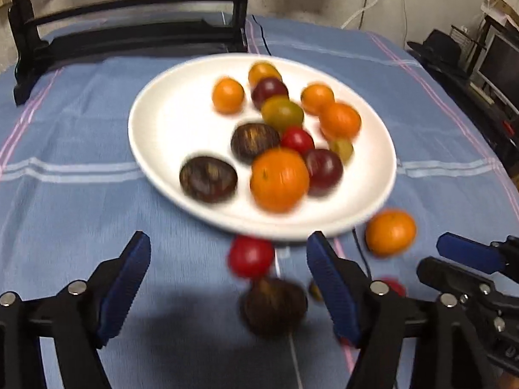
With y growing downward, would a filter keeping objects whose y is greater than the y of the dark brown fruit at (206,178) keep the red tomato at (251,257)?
yes

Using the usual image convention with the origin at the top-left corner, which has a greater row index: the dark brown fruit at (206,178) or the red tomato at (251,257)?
the red tomato

